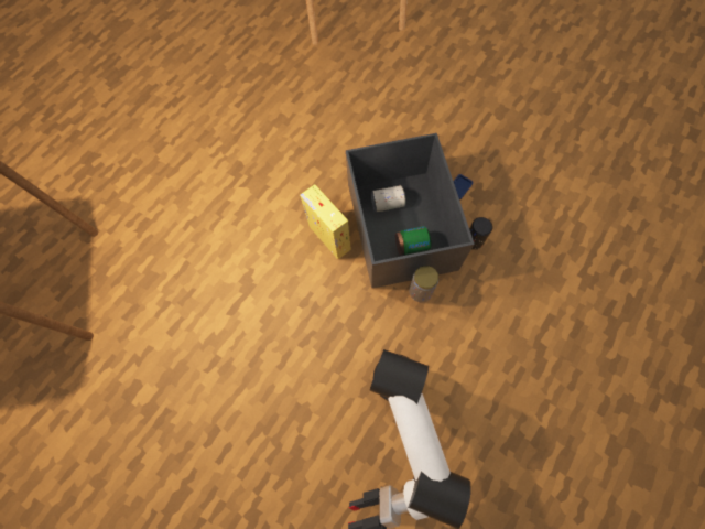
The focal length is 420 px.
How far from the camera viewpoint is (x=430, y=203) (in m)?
1.50

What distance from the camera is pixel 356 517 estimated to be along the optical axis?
115.9 cm

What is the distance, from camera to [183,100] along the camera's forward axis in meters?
1.71

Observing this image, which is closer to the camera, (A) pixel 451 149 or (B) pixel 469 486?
(B) pixel 469 486

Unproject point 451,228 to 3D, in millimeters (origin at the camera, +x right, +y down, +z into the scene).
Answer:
(323, -117, 1373)

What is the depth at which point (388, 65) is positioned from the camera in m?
1.74

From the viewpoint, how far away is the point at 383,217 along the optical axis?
1.49 metres

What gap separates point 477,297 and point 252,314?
0.74 metres

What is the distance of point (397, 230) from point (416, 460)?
757 mm

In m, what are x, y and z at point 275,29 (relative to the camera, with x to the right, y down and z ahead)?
(-0.337, -1.034, 1.840)

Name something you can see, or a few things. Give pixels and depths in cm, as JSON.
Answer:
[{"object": "box", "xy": [326, 222], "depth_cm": 124.3}, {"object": "jar", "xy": [423, 283], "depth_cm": 123.6}, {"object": "can", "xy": [480, 231], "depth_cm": 132.2}]

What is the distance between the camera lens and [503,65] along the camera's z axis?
67.69 inches

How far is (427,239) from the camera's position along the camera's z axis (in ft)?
4.47

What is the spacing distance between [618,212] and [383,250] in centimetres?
83.3

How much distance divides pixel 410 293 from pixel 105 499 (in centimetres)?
107.9

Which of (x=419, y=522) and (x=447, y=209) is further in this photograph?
(x=447, y=209)

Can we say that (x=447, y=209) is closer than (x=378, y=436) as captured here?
No

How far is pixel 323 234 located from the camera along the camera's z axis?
1366mm
